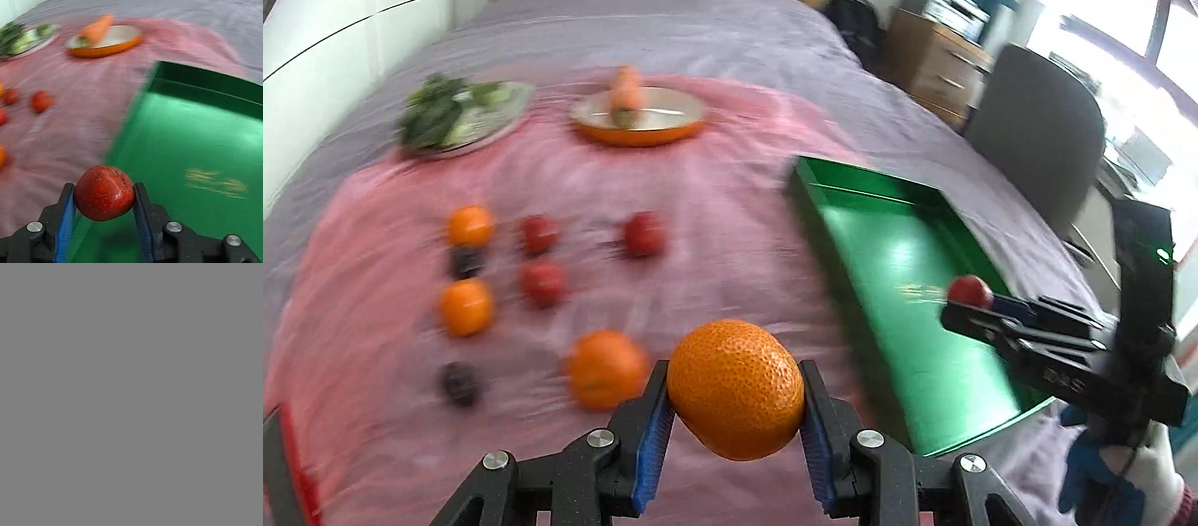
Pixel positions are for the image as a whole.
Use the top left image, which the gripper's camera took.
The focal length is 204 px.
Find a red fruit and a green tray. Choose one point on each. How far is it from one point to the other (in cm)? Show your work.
Red fruit: at (104, 193), depth ≈ 9.6 cm
Green tray: at (225, 152), depth ≈ 19.2 cm
Offset in the image plane ≈ 13.2 cm
Depth offset = 19.2 − 9.6 = 9.6 cm
Total distance = √(offset in the image plane² + depth offset²) = √(13.2² + 9.6²) = 16.3 cm
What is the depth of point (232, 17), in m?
0.500
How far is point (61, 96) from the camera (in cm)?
29.3
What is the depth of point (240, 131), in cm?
20.6
